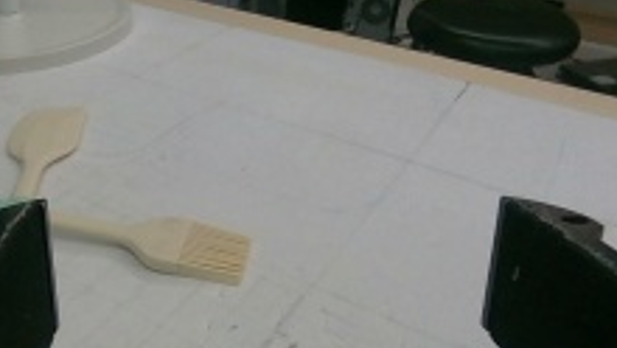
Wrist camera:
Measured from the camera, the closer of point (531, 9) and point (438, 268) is point (438, 268).
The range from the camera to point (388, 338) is 24.4 cm.
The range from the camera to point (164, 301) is 24.4 cm.
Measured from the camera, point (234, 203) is 30.8 cm away.
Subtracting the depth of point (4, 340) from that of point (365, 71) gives 38.8 cm.
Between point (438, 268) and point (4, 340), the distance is 23.1 cm.
